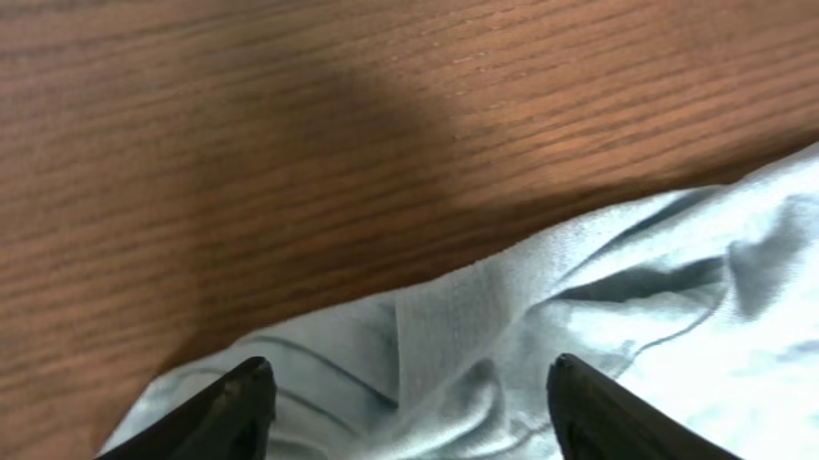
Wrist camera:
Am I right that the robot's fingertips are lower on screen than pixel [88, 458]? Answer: No.
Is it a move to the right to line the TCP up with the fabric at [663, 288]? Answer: yes
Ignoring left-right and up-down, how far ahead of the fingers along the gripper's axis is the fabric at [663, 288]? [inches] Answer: About 2 inches.
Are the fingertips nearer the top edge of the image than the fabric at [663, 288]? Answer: No.
